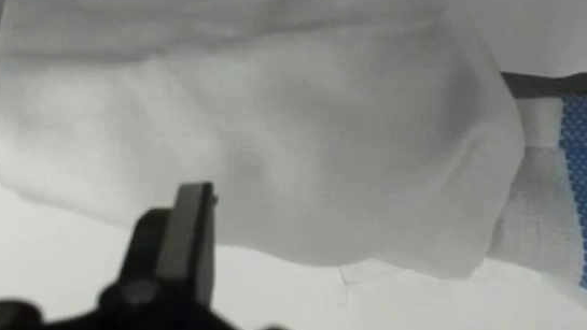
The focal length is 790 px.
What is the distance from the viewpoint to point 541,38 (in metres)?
0.44

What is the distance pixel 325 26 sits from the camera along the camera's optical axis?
21.3 cm

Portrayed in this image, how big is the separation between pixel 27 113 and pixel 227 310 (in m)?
0.32

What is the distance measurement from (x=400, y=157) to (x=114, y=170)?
0.07 m

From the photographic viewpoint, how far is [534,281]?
1.581 ft

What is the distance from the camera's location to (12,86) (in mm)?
194

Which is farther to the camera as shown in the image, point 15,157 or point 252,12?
point 252,12

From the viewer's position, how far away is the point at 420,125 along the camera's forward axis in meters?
0.20

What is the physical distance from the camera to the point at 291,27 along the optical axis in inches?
8.41

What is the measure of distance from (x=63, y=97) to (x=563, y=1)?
1.062 feet

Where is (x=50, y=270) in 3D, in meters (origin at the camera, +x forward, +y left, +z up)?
(0.489, 0.151, -0.065)

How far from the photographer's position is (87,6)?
22.5 cm

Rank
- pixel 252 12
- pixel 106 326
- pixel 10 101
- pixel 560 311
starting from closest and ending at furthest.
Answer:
pixel 106 326
pixel 10 101
pixel 252 12
pixel 560 311

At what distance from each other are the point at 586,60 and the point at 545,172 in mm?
260

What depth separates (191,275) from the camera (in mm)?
124

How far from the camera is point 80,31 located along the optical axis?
21.2cm

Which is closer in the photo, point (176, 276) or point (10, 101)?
point (176, 276)

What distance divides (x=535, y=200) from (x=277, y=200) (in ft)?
0.23

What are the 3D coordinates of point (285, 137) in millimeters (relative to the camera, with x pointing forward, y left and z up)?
(197, 2, 7)

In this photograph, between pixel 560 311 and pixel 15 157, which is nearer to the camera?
pixel 15 157

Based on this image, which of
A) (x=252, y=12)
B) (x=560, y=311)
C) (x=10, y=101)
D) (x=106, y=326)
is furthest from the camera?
(x=560, y=311)

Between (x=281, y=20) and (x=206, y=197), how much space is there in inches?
3.34

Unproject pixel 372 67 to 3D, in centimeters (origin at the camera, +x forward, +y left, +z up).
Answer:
(20.4, -2.0, 2.6)
